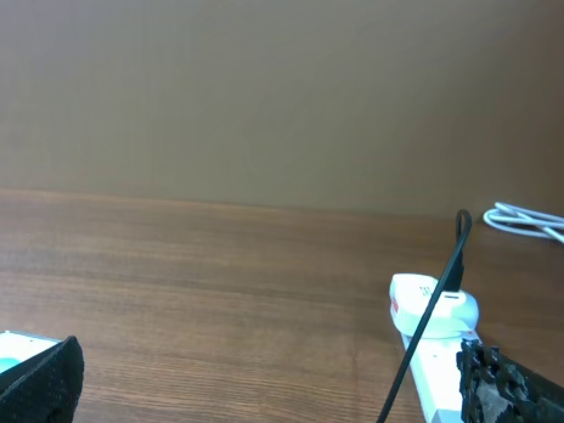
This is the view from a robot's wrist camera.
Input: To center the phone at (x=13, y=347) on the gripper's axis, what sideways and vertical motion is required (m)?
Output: Move the gripper 0.222 m to the left and 0.167 m down.
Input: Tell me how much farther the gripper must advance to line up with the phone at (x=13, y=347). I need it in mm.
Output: 184 mm from the fingertips.
